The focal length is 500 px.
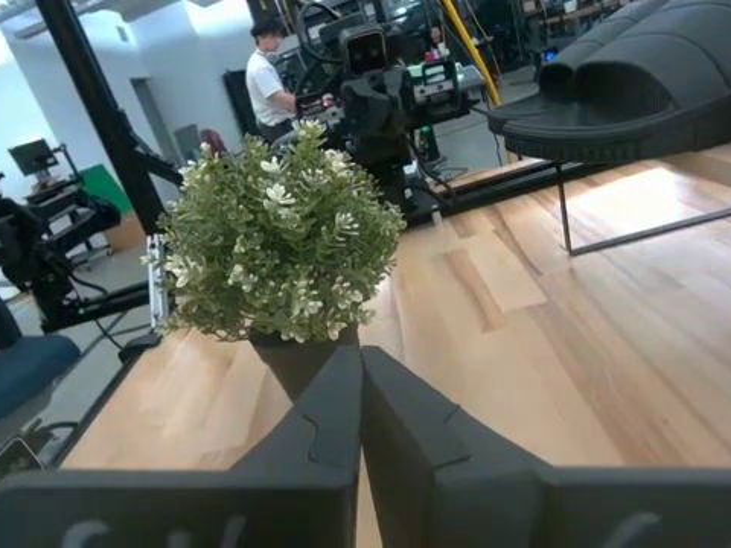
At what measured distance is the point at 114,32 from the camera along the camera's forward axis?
183.43 inches

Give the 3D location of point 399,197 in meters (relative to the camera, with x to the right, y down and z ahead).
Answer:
(0.049, -0.114, 0.741)

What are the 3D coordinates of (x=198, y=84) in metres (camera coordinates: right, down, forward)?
(-1.774, -2.016, 5.077)

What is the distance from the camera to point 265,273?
0.300m

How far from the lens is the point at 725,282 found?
0.411 metres

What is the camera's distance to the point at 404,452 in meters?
0.072

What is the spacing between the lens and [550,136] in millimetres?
288

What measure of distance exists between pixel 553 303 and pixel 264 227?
0.276 meters

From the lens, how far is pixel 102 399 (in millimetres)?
530

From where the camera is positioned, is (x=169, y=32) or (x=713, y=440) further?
(x=169, y=32)

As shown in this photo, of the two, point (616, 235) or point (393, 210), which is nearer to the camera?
point (393, 210)

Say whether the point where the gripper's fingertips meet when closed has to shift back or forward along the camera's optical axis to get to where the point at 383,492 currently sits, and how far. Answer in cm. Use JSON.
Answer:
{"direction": "back", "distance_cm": 2.6}

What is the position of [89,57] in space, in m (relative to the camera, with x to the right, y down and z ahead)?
(-0.379, -0.299, 0.639)

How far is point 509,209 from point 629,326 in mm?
330

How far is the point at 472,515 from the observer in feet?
0.166

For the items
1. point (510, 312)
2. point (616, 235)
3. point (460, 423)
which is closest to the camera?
point (460, 423)

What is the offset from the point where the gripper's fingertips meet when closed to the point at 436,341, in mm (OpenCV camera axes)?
(63, 42, 341)

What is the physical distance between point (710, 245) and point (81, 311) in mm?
893

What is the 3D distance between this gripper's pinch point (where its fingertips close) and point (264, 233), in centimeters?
21.1

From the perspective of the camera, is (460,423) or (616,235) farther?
(616,235)

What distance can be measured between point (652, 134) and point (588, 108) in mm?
70

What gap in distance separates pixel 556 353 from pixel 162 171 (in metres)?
0.599

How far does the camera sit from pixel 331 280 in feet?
0.988

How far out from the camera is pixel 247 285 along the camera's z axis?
294 mm

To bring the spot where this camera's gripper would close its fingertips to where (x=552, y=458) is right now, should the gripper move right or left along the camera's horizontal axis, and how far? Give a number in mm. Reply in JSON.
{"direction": "right", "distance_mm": 111}

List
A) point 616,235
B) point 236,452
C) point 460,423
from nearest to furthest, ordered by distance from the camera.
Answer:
point 460,423, point 236,452, point 616,235

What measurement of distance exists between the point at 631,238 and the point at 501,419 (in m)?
0.282
